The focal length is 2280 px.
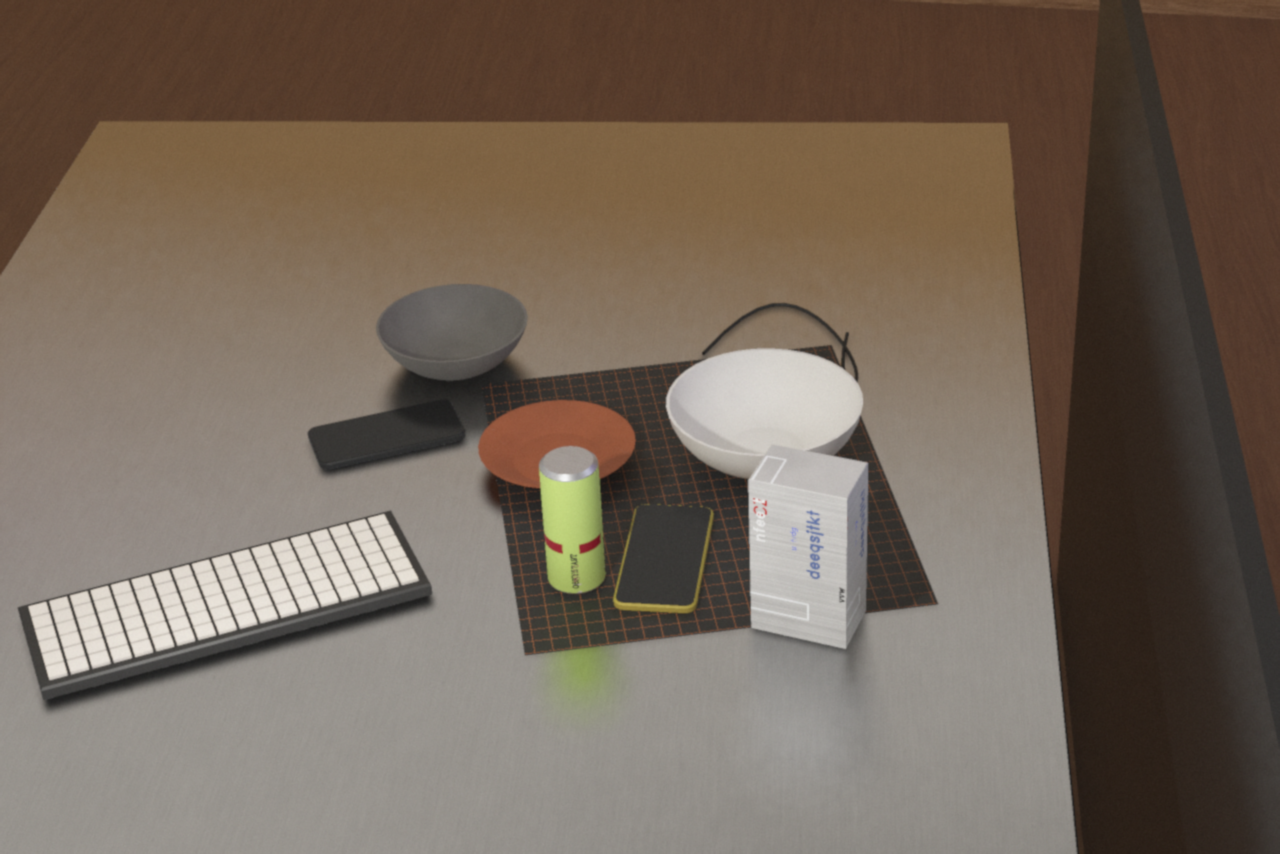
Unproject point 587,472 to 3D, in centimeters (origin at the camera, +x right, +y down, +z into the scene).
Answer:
(-4.7, 4.0, 202.5)

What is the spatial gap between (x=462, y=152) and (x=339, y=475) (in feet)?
2.320

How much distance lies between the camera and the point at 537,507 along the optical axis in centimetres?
221.1

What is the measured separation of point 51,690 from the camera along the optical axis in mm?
1997

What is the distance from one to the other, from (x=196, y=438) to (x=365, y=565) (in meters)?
0.321

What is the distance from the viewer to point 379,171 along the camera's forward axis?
2.822 m

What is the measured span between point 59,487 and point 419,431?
36.2 cm

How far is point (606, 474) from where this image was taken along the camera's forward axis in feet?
7.264

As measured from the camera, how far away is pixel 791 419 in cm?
230.6

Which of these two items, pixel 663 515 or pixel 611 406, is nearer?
pixel 663 515

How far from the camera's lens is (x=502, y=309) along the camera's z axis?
246.5 centimetres

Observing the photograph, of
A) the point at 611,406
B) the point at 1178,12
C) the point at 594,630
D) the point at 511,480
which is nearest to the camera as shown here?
the point at 594,630

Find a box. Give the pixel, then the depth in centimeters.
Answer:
(808, 545), 196.4 centimeters

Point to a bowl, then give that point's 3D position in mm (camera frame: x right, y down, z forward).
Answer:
(762, 407), at (124, -20, 2317)

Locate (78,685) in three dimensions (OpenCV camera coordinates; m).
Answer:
(-0.494, 0.227, 2.005)

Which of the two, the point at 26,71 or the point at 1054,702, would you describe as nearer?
the point at 1054,702

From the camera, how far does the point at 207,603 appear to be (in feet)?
6.825

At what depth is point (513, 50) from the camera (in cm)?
486.9

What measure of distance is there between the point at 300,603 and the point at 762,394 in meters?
0.535
